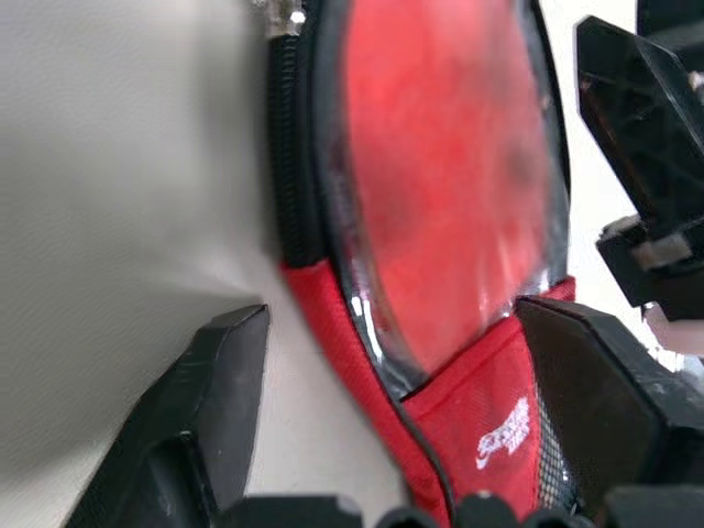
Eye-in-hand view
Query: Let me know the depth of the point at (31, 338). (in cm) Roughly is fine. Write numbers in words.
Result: eight centimetres
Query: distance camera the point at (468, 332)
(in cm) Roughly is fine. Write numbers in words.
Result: sixteen centimetres
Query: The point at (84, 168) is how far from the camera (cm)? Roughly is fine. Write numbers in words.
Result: eight centimetres
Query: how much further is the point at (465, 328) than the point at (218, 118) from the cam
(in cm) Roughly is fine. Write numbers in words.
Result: six centimetres
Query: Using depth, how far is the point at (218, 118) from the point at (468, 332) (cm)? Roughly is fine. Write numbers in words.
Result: twelve centimetres
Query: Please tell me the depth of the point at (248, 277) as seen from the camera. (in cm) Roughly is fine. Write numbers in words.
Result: eleven centimetres
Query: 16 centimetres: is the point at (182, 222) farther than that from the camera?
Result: no
